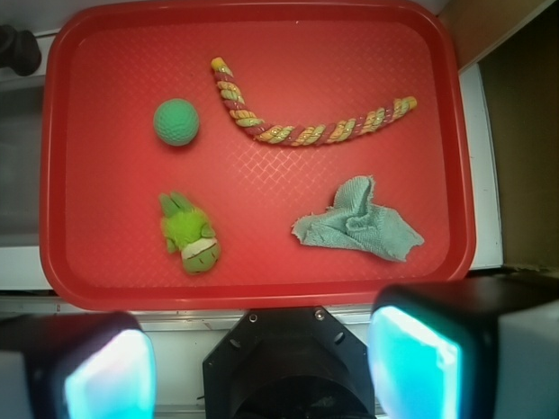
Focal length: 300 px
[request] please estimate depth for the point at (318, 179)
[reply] ~28.0 cm.
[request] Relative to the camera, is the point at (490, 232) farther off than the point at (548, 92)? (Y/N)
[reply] Y.
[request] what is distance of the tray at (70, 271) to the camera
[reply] ~25.7 cm.
